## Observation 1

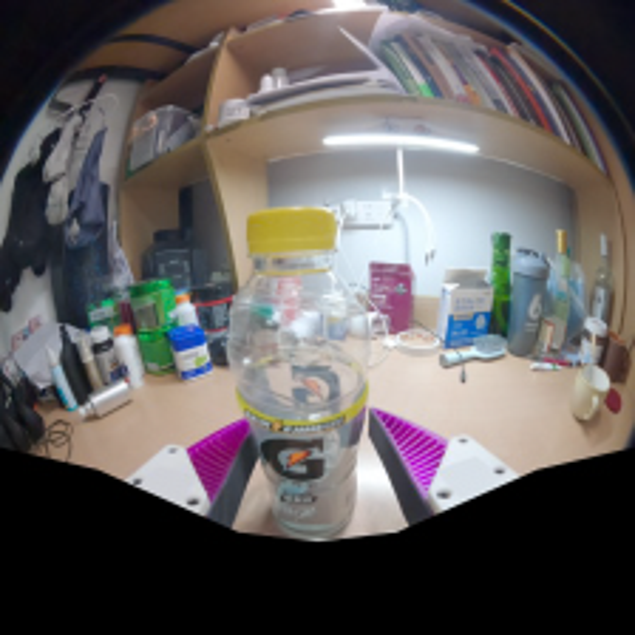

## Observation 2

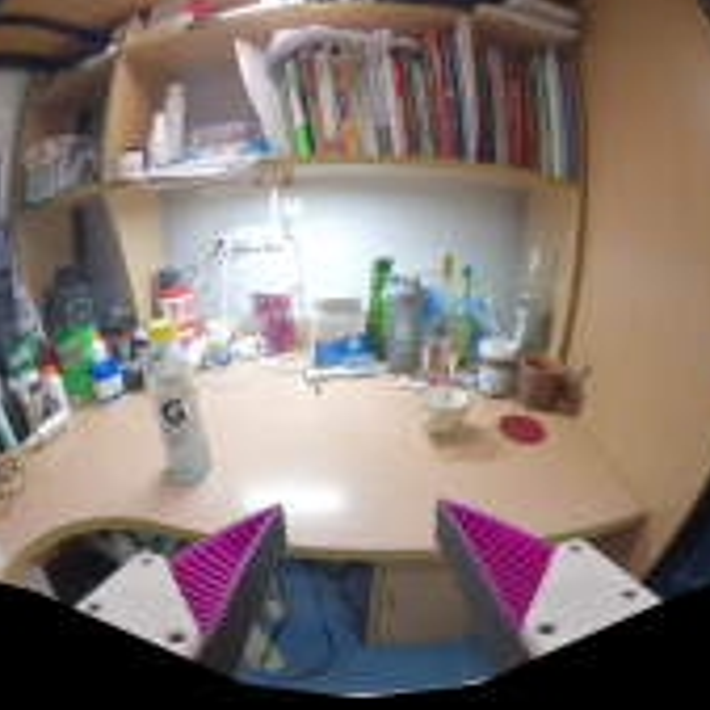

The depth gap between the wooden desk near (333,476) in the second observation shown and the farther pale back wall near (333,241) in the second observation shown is 18.9 inches.
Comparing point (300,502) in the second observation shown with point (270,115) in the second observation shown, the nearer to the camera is point (300,502) in the second observation shown.
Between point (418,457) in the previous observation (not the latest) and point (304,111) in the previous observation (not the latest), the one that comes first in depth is point (418,457) in the previous observation (not the latest).
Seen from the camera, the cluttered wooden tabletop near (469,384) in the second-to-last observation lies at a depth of 13.6 inches.
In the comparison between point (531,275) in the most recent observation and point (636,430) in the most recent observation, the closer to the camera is point (636,430) in the most recent observation.
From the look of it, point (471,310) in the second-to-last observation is 17.7 inches from the camera.
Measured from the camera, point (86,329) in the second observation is 27.3 inches away.
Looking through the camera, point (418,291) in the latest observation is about 30.4 inches away.
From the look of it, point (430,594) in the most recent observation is 28.9 inches from the camera.
